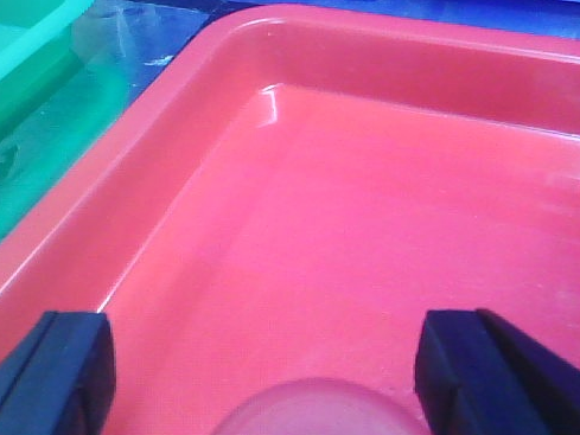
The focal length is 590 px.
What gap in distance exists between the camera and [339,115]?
25.5 cm

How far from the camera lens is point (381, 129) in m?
0.247

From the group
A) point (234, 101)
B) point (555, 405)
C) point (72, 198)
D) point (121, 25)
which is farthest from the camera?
point (121, 25)

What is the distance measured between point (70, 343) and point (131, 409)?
8.1cm

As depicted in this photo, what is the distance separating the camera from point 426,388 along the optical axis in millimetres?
106

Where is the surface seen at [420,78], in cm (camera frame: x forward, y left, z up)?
(24.5, -5.4, 5.8)

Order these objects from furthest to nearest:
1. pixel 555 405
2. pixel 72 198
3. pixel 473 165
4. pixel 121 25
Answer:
pixel 121 25 > pixel 473 165 > pixel 72 198 > pixel 555 405

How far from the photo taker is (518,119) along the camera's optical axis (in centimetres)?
23.9

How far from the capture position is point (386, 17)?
9.91 inches

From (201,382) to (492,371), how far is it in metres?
0.103

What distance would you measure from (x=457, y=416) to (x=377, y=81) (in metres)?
0.184

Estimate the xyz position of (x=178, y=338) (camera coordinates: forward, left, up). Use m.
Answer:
(0.187, 0.035, -0.038)

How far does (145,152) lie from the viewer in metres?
0.214

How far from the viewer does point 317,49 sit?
0.842 ft

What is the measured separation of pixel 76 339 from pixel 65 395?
1.6cm

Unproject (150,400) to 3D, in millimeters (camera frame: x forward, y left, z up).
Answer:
(174, 41, -54)

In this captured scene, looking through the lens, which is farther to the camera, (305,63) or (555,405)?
(305,63)

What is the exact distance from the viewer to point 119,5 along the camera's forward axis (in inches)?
13.56

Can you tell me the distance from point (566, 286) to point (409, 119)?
9.4 centimetres

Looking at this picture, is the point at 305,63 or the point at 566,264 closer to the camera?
the point at 566,264

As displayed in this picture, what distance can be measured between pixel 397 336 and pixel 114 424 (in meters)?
0.087

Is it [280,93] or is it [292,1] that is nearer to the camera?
[280,93]

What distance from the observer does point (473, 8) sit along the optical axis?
311 mm
